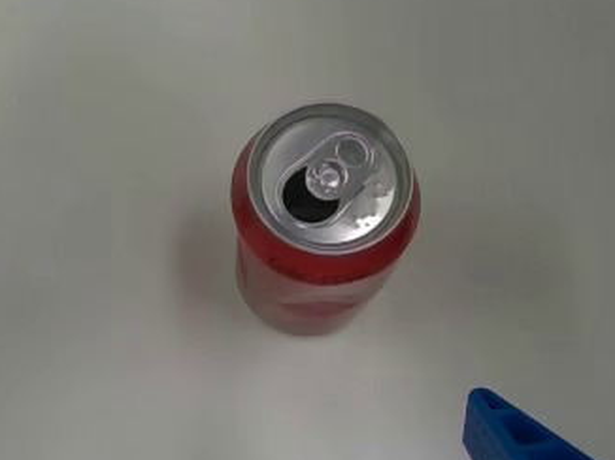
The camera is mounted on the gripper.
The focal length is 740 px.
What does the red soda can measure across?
61 millimeters
